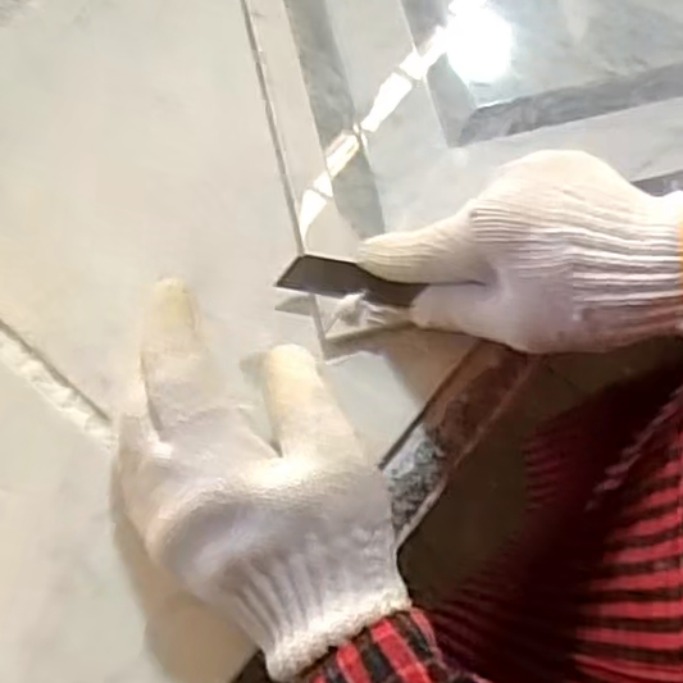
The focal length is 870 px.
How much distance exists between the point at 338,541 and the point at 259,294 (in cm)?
13.8

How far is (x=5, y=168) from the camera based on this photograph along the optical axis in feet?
1.49

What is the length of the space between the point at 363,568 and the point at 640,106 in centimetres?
26.5

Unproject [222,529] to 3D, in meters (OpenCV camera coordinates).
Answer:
(-0.041, 0.066, 0.327)

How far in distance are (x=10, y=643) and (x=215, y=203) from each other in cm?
20.8

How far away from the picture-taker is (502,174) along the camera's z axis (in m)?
0.34

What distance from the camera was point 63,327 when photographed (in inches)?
16.82

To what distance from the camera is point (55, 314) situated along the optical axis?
16.88 inches

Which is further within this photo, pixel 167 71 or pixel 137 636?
pixel 167 71

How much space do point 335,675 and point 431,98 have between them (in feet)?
0.88

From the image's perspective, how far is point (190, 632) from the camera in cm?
37.5

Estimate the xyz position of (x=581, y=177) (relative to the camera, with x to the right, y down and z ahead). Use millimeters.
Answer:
(98, -67, 344)

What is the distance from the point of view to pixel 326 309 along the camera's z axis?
408 mm

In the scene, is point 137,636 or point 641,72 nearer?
point 137,636

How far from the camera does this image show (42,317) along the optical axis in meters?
0.43

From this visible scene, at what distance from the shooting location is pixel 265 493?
32.1 cm

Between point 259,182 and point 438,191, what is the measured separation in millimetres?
90

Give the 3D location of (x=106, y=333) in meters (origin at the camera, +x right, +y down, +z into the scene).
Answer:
(-0.108, -0.005, 0.422)

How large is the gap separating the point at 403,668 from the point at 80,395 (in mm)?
196

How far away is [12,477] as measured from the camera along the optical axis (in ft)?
1.33
